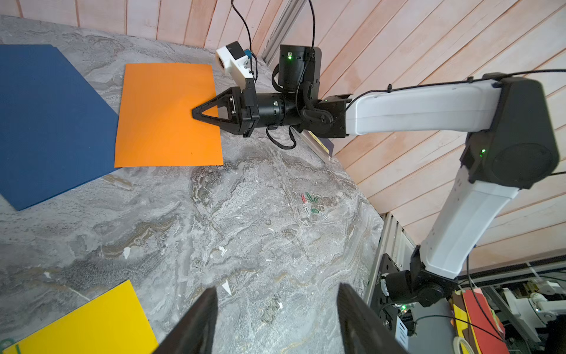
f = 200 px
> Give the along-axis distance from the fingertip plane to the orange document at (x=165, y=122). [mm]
266 millimeters.
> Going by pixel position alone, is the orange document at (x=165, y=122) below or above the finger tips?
Above.
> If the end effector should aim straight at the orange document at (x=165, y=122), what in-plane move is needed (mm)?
183 millimeters left; 22 millimeters up.
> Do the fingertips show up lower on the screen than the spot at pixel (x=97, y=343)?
No.
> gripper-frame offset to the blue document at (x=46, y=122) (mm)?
291 millimeters left; 37 millimeters up; 191 millimeters forward.
